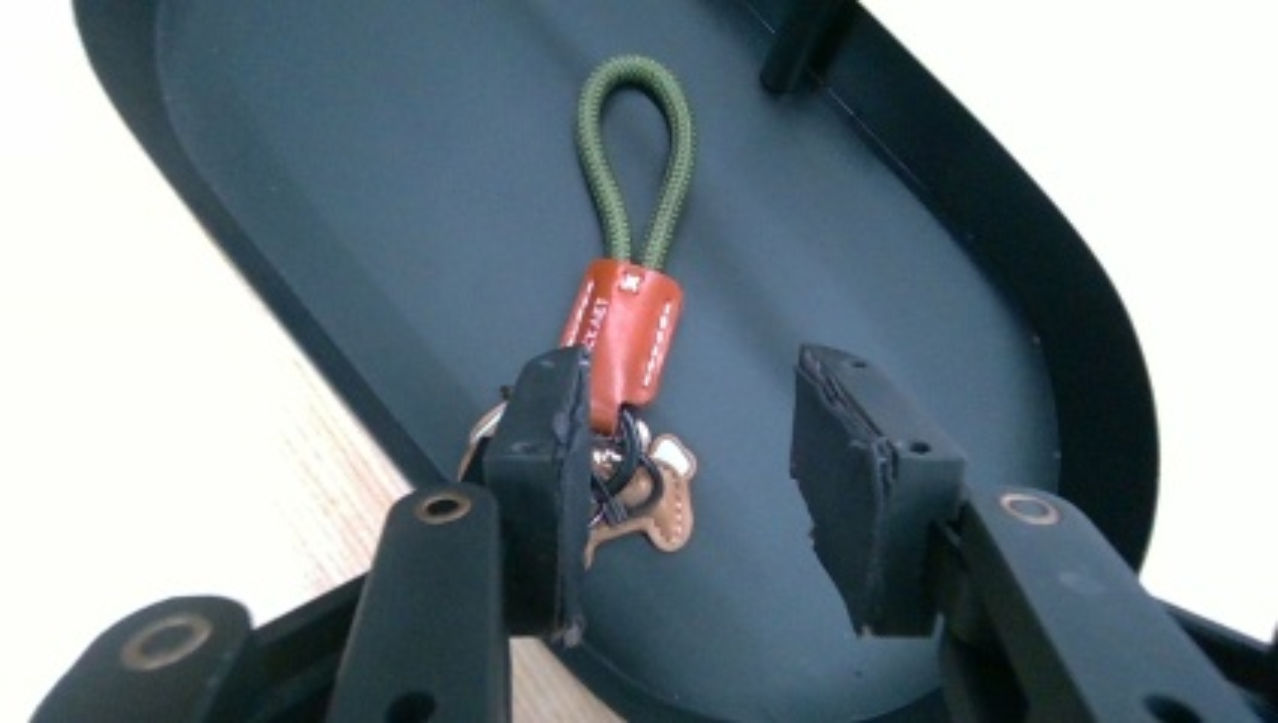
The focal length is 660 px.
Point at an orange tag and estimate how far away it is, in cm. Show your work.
Pixel: (628, 305)
Opposite edges: (566, 333), (664, 361)
Apparent span = sqrt((664 - 566)^2 + (361 - 333)^2) = 102 px
Physical span: about 2.6 cm
Depth = focal length * physical span / apparent span = 660 * 2.6 / 102 = 16.8 cm
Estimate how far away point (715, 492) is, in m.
0.164
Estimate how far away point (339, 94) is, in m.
0.179
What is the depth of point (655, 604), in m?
0.158
